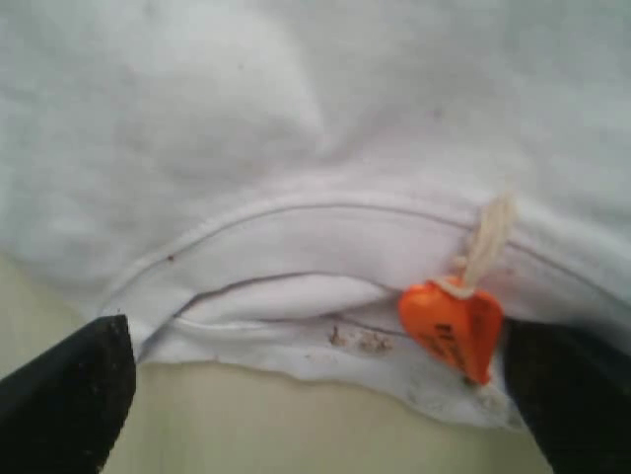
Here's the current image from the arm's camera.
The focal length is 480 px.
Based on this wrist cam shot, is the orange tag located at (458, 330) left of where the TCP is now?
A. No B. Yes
A
